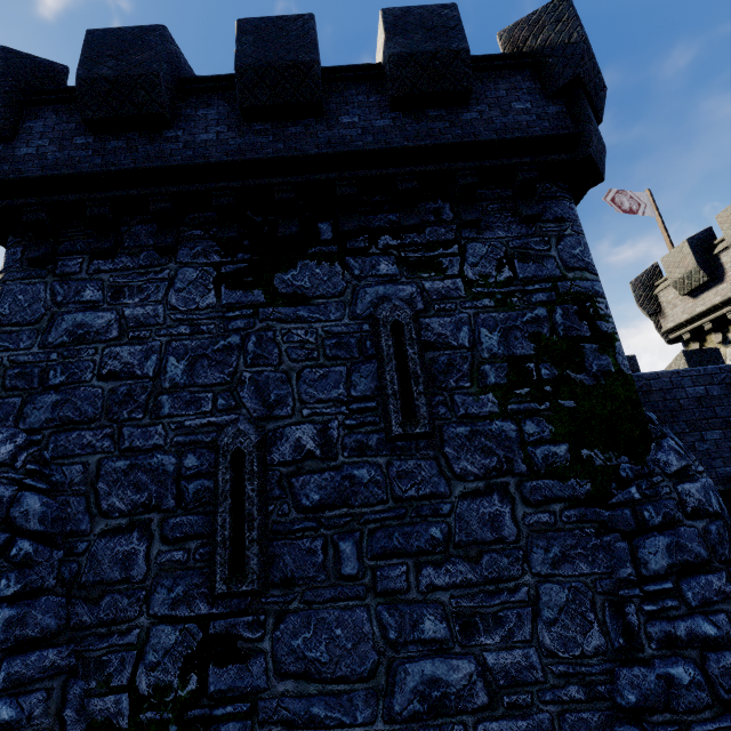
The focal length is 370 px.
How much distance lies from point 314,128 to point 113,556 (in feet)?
23.0

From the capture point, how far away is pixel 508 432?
505 centimetres

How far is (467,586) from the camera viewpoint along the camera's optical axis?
447 centimetres

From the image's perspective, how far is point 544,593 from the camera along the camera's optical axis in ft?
14.6

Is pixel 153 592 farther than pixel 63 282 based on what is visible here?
No

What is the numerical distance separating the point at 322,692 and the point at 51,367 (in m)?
5.69

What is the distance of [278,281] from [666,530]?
6318 millimetres

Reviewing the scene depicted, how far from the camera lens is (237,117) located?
20.6ft

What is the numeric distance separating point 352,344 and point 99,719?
529cm

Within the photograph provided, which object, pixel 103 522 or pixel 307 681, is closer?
pixel 307 681

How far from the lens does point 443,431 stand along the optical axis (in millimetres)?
5062

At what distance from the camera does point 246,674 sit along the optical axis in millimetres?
4215

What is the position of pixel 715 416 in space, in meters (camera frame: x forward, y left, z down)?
(7.88, -7.55, 1.10)

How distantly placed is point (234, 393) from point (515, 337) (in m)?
4.22

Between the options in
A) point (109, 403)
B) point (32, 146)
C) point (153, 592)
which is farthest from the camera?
point (32, 146)

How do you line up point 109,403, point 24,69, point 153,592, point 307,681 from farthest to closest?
point 24,69 > point 109,403 > point 153,592 > point 307,681

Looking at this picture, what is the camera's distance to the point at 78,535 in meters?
4.69

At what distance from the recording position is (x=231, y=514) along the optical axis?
466 centimetres

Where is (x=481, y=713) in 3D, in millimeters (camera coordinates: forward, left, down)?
(4086, -1296, 3888)

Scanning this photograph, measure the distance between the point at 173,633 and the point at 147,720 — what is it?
0.84m

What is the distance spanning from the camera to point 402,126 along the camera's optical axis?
243 inches

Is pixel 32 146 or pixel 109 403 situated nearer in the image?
pixel 109 403

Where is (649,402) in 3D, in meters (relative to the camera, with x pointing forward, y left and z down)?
(7.98, -6.20, 0.81)
